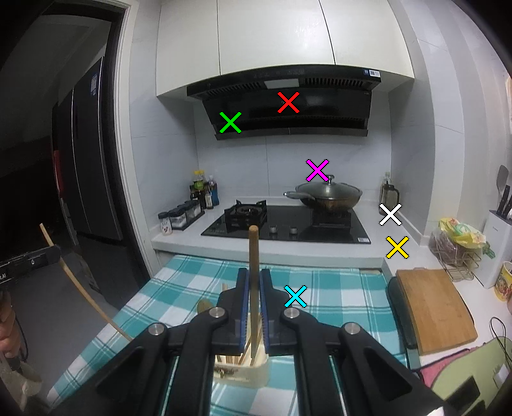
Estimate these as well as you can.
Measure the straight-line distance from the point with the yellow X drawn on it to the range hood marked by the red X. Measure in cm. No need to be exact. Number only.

85

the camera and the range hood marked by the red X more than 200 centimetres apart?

no

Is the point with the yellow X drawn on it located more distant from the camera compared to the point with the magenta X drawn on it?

no

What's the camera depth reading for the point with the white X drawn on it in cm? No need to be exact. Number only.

94

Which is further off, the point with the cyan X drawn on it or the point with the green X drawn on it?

point with the green X drawn on it

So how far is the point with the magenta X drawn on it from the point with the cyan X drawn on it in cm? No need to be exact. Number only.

81

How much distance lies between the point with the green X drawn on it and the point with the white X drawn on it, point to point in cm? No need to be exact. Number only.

107

